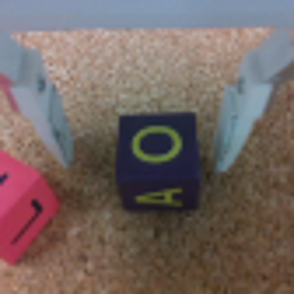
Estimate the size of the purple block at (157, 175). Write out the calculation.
True size: about 4.1 cm
Edge pixels: (157, 117), (157, 208)
Size in pixels = 208 - 117 = 91 px
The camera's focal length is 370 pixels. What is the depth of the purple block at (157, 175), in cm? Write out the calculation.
Distance from the camera = focal length * true size / size in pixels = 370 * 4.1 / 91 = 16.7 cm
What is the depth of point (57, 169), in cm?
19.2
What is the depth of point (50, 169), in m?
0.19
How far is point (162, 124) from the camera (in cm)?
16.4
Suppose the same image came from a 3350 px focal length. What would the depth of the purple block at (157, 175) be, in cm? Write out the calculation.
Distance from the camera = focal length * true size / size in pixels = 3350 * 4.1 / 91 = 150.9 cm
